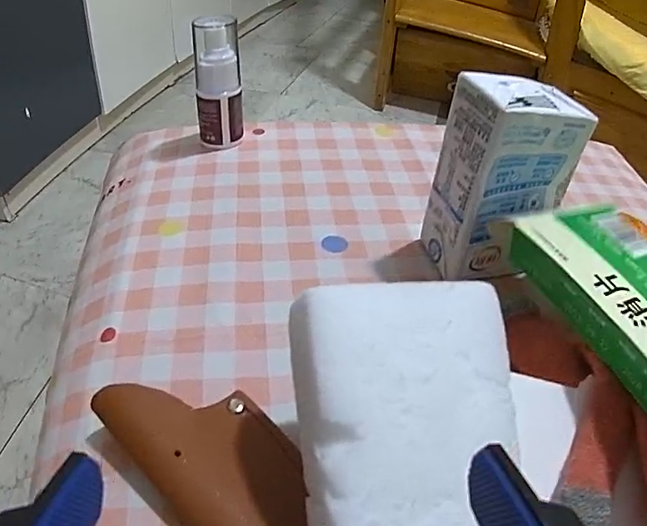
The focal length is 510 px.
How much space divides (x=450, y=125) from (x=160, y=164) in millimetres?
210

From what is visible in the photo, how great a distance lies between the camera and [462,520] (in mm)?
138

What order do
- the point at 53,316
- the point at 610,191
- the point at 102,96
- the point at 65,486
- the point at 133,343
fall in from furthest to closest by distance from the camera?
1. the point at 102,96
2. the point at 53,316
3. the point at 610,191
4. the point at 133,343
5. the point at 65,486

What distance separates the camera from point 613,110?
116.4 centimetres

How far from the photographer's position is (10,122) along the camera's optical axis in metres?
0.882

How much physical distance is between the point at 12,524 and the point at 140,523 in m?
0.113

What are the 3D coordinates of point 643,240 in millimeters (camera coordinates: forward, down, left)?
(223, -16, -161)

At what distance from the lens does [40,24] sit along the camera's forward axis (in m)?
0.870

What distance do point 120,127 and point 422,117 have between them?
2.719 ft

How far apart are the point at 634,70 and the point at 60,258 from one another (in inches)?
54.21

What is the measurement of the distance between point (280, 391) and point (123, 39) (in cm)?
124.9

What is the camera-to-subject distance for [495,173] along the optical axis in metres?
0.233

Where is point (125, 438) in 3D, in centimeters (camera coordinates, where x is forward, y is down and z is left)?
(17.7, 6.6, 7.5)

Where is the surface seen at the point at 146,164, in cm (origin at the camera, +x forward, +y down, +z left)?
(35.7, -7.4, 12.8)

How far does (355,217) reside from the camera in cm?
31.5

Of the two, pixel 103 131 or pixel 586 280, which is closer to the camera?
pixel 586 280

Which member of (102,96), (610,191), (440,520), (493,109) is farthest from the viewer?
(102,96)

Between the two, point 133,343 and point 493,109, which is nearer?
point 493,109

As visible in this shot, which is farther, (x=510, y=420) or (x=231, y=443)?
(x=231, y=443)

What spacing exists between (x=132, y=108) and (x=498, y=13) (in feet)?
3.689

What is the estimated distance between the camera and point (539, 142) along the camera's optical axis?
0.227 m

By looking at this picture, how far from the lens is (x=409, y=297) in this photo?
0.158 meters

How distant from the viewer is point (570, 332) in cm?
21.7
